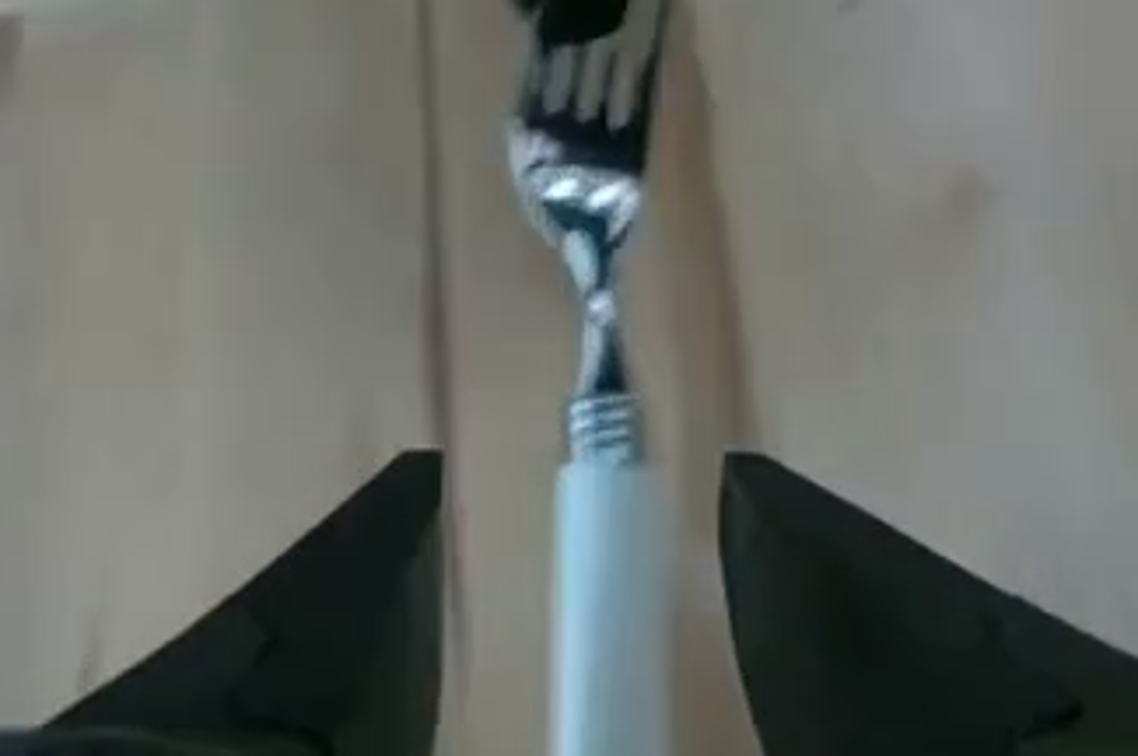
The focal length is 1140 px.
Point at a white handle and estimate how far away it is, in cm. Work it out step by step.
Pixel: (607, 600)
Edges: (551, 691), (670, 691)
Size in the image = 670 - 551 = 119 px
Real size ≈ 1.5 cm
Depth = focal length * real size / size in the image = 1140 * 1.5 / 119 = 14.4 cm
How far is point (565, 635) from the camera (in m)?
0.146
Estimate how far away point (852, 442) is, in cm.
15.6
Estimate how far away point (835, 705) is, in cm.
7.9
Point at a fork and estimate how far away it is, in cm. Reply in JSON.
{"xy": [579, 134], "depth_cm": 16.9}
